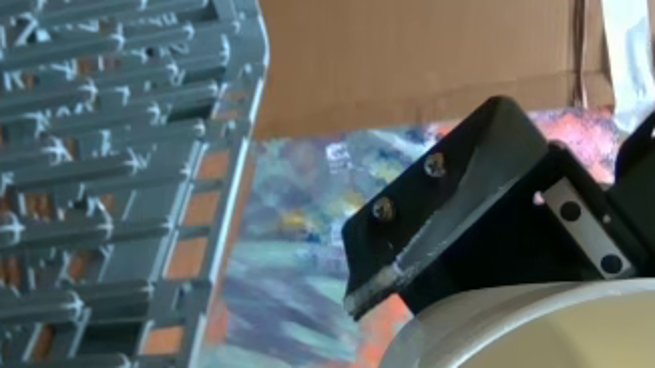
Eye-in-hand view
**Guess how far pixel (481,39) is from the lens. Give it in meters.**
About 0.764 meters

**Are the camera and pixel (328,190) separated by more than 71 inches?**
No

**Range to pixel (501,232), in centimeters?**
About 20.6 centimeters

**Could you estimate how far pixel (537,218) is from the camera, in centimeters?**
About 20.2 centimeters

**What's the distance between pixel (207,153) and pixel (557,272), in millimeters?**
About 396 millimeters

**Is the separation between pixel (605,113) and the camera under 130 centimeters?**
Yes

